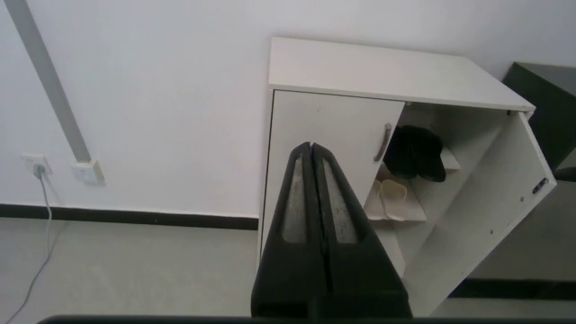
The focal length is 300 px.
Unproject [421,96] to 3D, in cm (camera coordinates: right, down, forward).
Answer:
(25.1, -12.8, 54.1)

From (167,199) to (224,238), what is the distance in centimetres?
26.0

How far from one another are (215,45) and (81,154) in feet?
1.875

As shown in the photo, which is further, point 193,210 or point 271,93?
point 193,210

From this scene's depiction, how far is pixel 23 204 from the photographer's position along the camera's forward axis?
1.084 metres

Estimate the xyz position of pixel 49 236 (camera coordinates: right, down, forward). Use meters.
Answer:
(-0.870, 0.258, 1.076)

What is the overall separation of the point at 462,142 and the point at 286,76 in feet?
1.676

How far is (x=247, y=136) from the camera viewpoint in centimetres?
91.8

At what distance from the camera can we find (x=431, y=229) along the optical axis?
2.803 feet

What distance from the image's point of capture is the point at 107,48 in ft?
2.429

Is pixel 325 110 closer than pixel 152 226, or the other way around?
pixel 325 110

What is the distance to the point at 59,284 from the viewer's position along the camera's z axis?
0.965 metres

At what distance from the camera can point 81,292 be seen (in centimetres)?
95.5

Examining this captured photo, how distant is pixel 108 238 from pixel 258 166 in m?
0.635

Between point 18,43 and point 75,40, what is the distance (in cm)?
14.0

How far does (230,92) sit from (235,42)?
0.443 ft

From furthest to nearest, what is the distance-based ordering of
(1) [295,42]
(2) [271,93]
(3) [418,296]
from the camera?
(3) [418,296] → (1) [295,42] → (2) [271,93]

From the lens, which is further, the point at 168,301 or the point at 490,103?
the point at 168,301

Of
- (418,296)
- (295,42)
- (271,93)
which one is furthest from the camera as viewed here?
(418,296)

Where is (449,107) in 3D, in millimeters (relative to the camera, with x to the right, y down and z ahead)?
(457, -163, 814)

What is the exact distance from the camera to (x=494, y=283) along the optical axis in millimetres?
1017

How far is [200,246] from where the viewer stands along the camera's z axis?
3.635 feet

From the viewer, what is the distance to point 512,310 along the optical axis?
108.4cm
